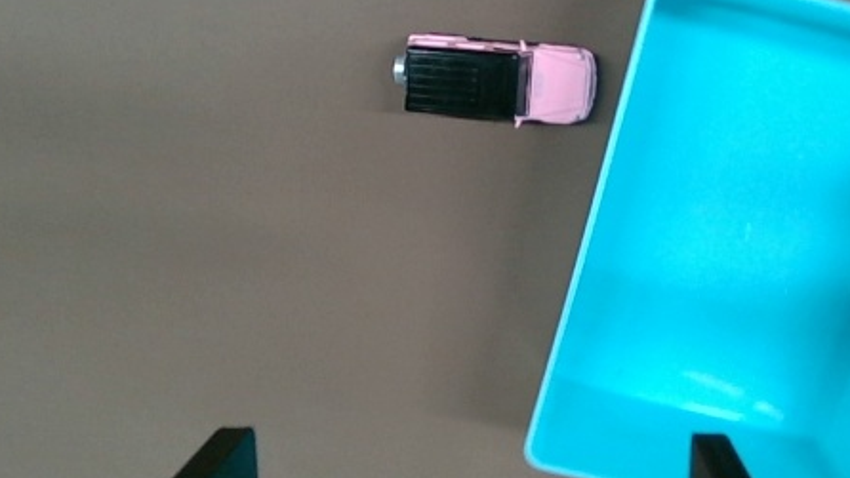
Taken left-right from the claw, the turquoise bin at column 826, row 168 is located 0.219 metres to the right.
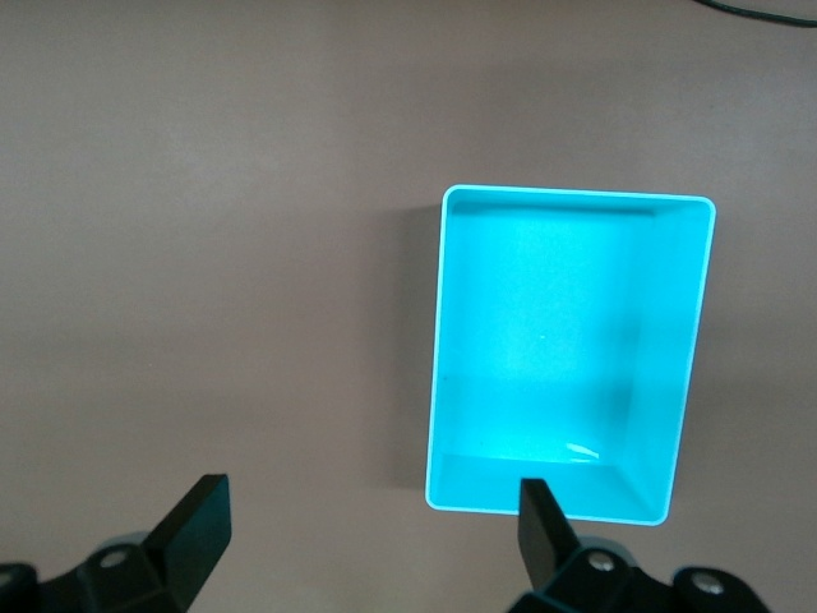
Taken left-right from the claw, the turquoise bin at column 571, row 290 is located 0.190 metres to the right.
